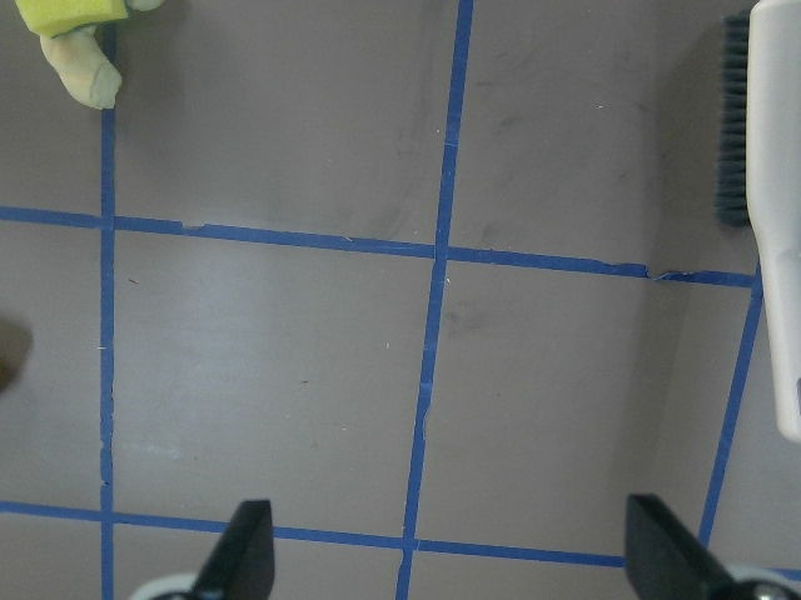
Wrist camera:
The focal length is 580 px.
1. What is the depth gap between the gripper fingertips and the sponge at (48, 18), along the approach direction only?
About 20.9 centimeters
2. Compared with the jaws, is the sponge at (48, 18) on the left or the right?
Left
